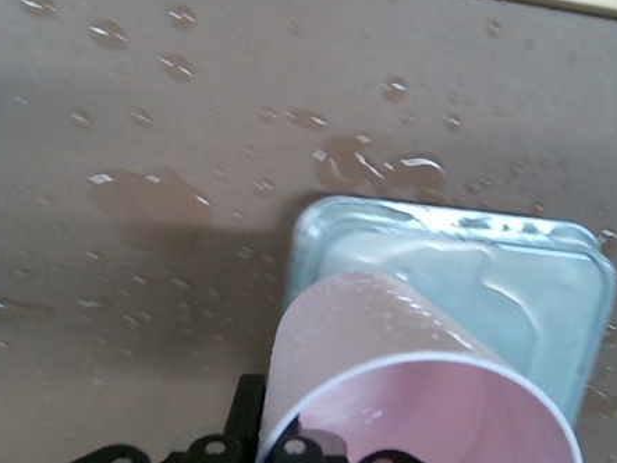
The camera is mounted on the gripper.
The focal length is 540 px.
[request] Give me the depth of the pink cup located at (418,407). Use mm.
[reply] 199 mm.
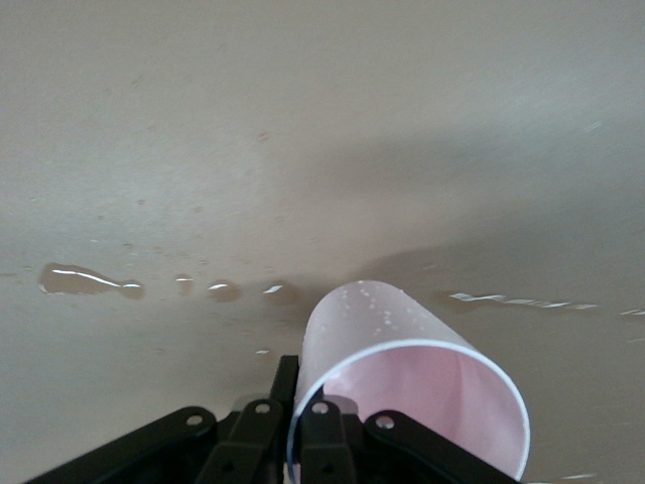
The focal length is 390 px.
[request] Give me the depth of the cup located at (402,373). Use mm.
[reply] 206 mm.
